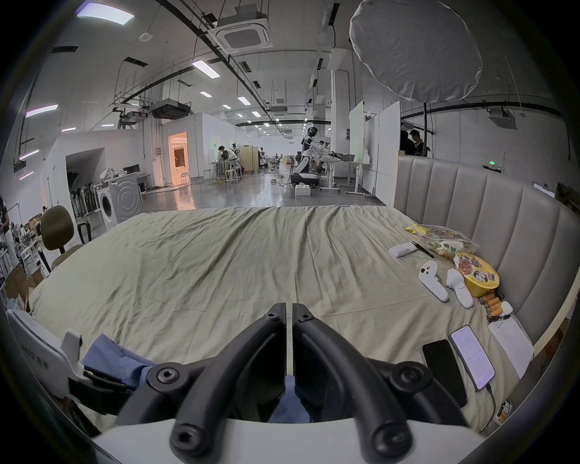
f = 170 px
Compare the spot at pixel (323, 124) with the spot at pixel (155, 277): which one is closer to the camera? spot at pixel (155, 277)
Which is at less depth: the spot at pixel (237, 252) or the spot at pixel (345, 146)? spot at pixel (237, 252)
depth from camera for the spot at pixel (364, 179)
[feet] 12.5
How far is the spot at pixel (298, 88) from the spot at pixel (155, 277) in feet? 27.4
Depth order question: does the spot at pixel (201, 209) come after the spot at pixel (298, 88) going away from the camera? no
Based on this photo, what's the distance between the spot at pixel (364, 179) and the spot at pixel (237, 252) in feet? 13.3
